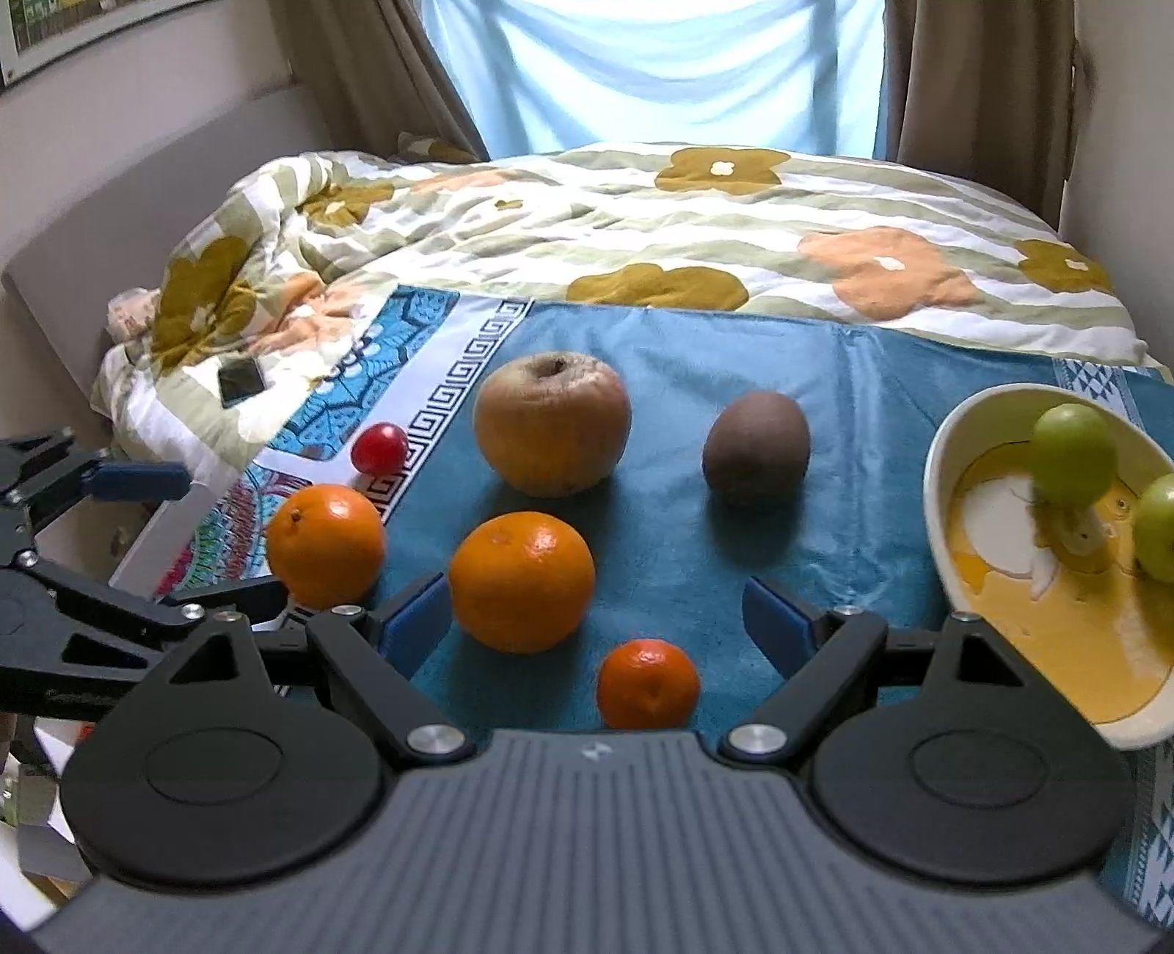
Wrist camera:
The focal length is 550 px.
farther object (the small tangerine | the flowered quilt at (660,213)): the flowered quilt
farther object (the blue cloth | the kiwi): the blue cloth
farther object (the yellow-brown apple | the red tomato): the red tomato
farther object (the blue sheet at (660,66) | the dark phone): the blue sheet
est. distance the yellow-brown apple at (551,424) to the red tomato at (380,448): 11.1 centimetres
straight-line distance the blue cloth at (843,382) to the flowered quilt: 72.5 centimetres
